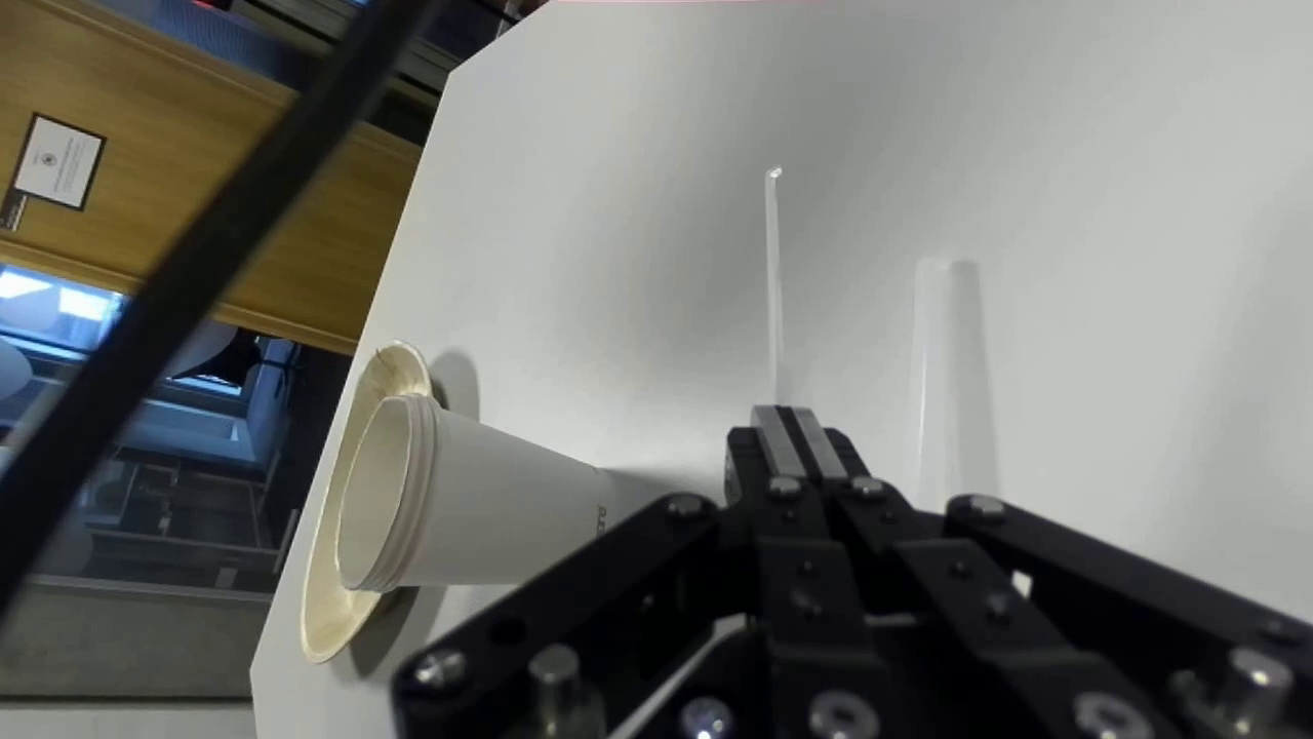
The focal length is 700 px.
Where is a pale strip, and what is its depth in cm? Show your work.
Position in the image: (939, 380)
Edge pixels: (910, 384), (990, 384)
Span in the image = 990 - 910 = 80 px
True span ≈ 2.2 cm
Distance = focal length · true span / span in the image = 700 · 2.2 / 80 = 19.3 cm
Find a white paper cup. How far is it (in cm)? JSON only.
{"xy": [504, 502], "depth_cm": 27.2}
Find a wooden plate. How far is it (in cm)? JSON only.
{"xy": [326, 605], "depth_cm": 56.8}
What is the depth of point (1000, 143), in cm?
20.7
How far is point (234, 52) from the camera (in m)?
2.96
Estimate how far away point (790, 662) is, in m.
0.08
